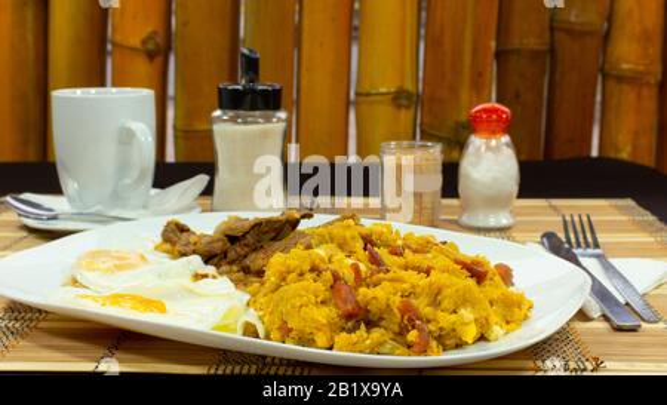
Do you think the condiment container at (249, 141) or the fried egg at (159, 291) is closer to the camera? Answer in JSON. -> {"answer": "fried egg"}
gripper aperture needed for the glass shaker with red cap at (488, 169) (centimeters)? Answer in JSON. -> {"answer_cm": 4.6}
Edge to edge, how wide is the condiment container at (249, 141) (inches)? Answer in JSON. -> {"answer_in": 2.2}
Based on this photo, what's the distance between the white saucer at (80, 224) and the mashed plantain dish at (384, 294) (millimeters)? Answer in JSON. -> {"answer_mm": 346}
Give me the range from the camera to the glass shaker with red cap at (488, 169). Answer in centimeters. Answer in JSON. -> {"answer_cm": 120.0}
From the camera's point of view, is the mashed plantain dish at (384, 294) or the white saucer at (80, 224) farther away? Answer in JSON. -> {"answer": "white saucer"}
